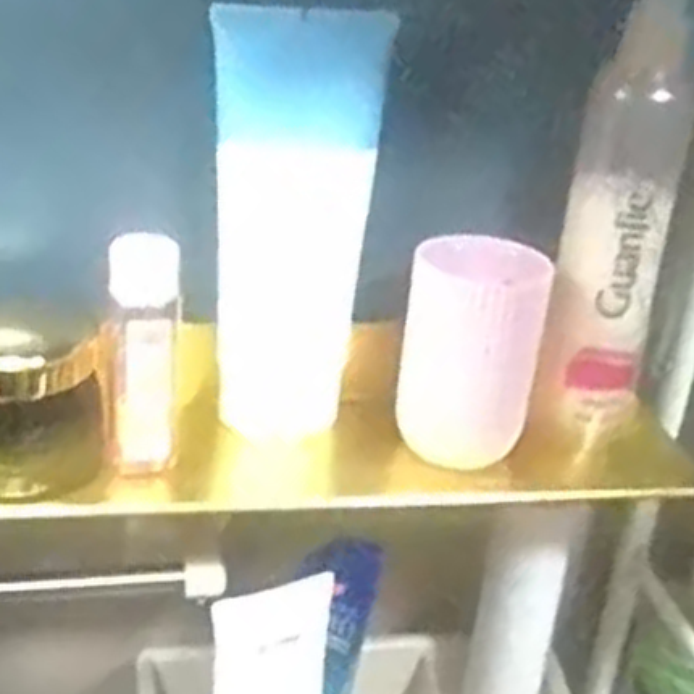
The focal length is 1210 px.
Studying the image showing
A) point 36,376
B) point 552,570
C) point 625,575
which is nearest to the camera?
point 36,376

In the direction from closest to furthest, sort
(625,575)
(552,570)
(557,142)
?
(557,142) → (552,570) → (625,575)

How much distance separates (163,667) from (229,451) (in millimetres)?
142

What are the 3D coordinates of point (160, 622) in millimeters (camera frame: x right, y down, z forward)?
(-105, 155, 671)

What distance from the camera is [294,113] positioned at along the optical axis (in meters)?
0.511

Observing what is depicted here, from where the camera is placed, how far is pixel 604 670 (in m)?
0.728

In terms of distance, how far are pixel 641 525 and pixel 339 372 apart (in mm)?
213

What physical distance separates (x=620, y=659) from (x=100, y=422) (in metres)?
0.371

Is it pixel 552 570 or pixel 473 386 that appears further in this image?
pixel 552 570

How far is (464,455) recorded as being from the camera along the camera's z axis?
551 mm

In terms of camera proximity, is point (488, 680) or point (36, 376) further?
point (488, 680)

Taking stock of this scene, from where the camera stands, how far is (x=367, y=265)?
1.888 feet

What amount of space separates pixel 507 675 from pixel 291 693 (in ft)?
0.481

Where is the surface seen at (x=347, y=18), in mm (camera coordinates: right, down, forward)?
(0, -135, 503)

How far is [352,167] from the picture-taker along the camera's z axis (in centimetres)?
52.8

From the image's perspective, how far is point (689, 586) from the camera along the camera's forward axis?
709 mm

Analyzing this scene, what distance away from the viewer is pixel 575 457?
23.32 inches

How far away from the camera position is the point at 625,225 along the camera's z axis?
0.532m

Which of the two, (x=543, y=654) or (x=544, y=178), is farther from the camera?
(x=543, y=654)

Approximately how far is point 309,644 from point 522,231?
0.706ft

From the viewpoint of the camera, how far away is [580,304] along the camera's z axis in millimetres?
554

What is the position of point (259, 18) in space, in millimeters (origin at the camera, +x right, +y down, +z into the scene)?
(-36, -133, 493)

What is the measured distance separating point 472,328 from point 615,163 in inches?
3.83
